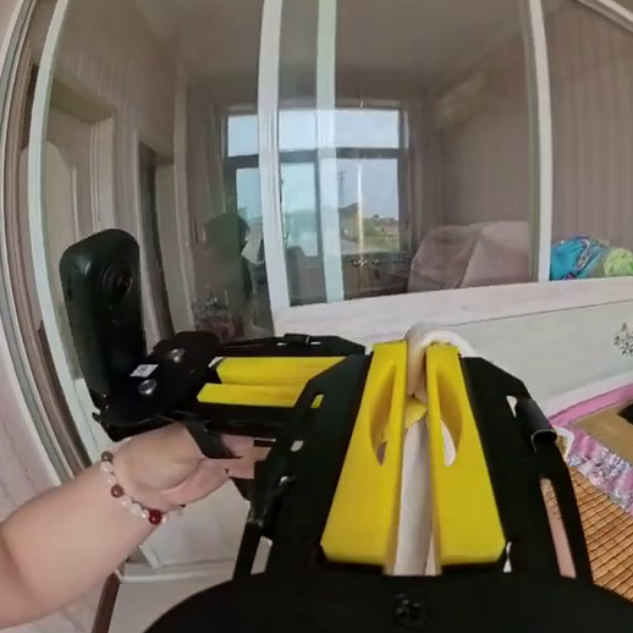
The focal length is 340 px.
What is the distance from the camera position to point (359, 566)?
0.054m

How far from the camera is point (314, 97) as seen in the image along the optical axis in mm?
1000

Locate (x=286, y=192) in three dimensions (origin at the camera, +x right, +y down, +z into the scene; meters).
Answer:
(-0.102, -0.373, 1.030)

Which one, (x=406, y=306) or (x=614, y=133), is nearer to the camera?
(x=406, y=306)

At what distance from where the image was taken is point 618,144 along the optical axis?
1280 millimetres

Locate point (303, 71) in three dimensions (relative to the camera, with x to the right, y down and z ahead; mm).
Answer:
(-86, -782, 976)

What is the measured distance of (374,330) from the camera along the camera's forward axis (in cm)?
91.7

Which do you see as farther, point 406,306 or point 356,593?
point 406,306

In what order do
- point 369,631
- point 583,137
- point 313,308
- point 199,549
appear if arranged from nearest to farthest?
1. point 369,631
2. point 313,308
3. point 199,549
4. point 583,137

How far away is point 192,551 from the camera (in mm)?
1163

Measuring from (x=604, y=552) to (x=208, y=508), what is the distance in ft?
4.037

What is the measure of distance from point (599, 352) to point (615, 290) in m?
0.266

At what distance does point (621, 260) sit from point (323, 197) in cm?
134.1

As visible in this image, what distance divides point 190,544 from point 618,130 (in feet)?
9.528

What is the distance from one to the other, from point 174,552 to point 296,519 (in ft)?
5.044

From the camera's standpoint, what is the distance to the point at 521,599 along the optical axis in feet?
0.115

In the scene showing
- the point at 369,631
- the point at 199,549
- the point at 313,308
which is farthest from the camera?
the point at 199,549

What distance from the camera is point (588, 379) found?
3.330 feet

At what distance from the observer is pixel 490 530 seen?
0.051 meters

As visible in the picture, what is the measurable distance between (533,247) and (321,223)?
2.533 ft

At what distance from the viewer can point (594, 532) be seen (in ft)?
1.753

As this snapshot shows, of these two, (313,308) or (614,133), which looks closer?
(313,308)

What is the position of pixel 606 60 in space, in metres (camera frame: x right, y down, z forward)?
(1.515, -1.567, 1.180)
